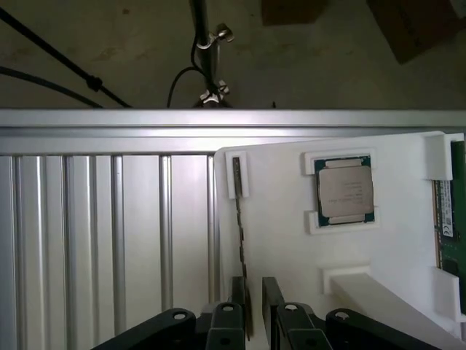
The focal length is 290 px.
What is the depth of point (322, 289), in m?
0.234
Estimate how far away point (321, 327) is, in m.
0.101
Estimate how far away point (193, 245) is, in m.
0.242
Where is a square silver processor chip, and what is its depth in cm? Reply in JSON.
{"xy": [345, 180], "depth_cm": 22.2}
